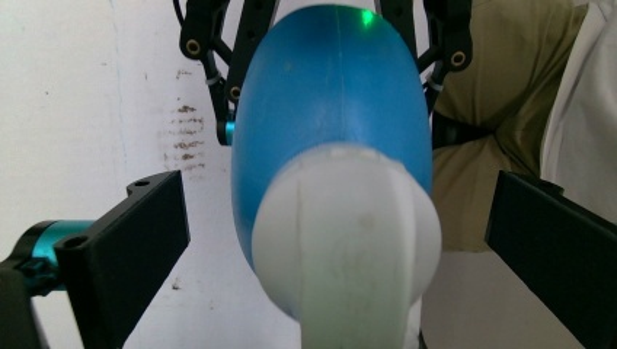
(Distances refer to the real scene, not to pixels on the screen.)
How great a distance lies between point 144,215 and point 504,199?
100mm

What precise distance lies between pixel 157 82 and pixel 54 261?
0.866 ft

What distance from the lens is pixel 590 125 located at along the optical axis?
0.355m

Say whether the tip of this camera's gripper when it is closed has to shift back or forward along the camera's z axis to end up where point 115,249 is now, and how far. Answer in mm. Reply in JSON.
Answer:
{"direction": "back", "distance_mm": 48}

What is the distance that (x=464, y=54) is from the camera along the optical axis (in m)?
0.120

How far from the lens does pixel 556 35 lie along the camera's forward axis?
400mm

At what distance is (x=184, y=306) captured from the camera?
0.324 meters

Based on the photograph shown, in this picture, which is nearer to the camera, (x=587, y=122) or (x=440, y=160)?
(x=587, y=122)

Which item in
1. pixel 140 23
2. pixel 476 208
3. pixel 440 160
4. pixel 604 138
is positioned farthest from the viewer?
pixel 440 160

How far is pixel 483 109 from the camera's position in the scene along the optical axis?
46.7 cm

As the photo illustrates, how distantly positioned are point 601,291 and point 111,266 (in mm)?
99

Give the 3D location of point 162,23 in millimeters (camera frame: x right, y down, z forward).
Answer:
(-135, -139, 288)

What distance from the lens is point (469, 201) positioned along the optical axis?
0.445 metres

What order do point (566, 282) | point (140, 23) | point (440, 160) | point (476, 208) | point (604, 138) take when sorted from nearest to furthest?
point (566, 282), point (140, 23), point (604, 138), point (476, 208), point (440, 160)

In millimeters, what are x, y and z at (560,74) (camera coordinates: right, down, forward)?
(321, -127, 398)

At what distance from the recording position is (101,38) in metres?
0.288

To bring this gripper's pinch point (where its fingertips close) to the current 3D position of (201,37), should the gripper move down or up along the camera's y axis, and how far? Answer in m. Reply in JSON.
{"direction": "up", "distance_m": 0.063}

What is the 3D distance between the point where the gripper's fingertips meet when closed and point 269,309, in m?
0.257

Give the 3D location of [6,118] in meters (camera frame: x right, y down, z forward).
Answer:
(-0.282, -0.052, 0.293)

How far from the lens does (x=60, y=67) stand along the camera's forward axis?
29.0cm

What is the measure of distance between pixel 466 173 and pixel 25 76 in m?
0.529

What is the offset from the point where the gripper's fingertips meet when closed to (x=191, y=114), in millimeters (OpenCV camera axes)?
(-121, -65, 186)

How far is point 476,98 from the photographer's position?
1.498 feet

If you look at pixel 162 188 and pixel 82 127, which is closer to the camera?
pixel 162 188

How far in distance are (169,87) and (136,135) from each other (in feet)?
0.184

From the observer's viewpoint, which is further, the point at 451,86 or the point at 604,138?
the point at 451,86

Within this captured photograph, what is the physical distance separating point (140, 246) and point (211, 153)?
239mm
